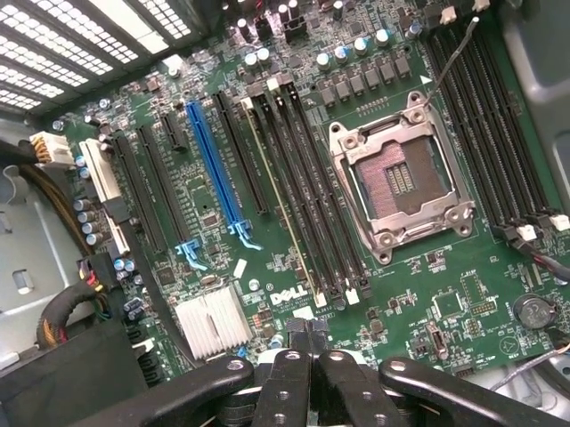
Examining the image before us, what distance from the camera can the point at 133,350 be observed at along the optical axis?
0.243 meters

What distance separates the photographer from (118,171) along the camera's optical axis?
0.865 ft

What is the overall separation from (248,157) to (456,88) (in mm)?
147

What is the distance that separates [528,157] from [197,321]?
0.249m

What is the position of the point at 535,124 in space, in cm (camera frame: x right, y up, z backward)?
(16.4, 6.1, -22.6)

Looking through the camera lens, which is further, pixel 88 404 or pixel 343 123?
pixel 343 123

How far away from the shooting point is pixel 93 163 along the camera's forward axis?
0.825 feet

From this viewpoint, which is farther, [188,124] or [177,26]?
[188,124]

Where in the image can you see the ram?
(281, 200)

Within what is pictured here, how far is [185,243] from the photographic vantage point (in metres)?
0.248

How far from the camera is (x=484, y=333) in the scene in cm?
23.8

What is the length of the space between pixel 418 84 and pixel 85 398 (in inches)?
10.99

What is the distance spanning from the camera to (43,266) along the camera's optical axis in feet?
0.760

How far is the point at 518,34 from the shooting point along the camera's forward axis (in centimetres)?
21.9

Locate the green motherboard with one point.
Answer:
(445, 294)

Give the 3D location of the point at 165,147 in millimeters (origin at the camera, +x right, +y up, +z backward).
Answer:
(-88, 52, -259)

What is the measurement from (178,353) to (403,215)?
195mm

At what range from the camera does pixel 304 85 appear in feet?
0.799
